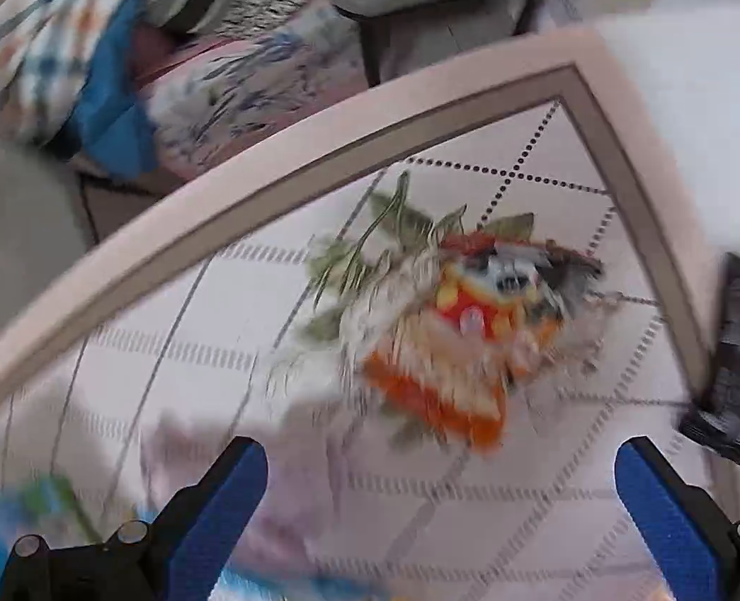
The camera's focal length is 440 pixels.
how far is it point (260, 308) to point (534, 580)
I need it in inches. 8.3
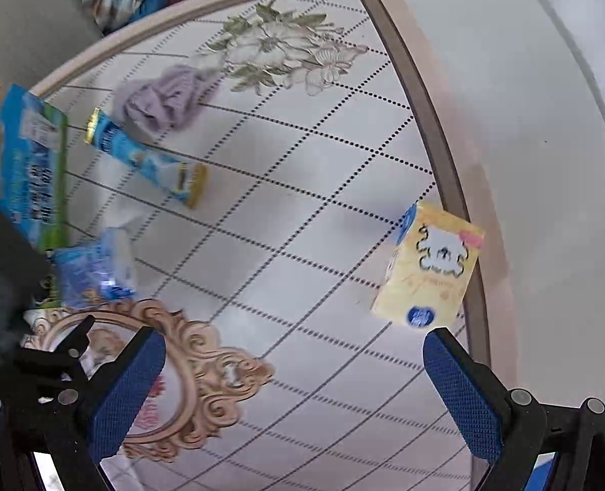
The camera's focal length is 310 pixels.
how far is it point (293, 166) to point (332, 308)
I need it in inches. 5.1
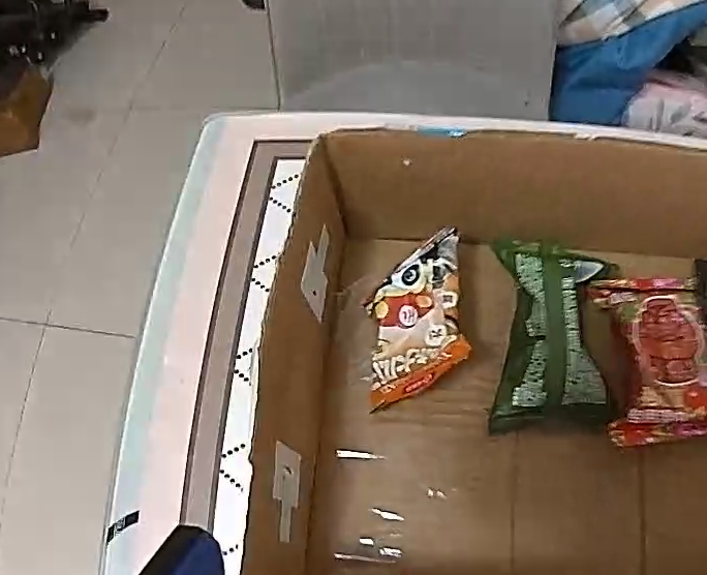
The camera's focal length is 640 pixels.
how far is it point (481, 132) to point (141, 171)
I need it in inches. 49.1
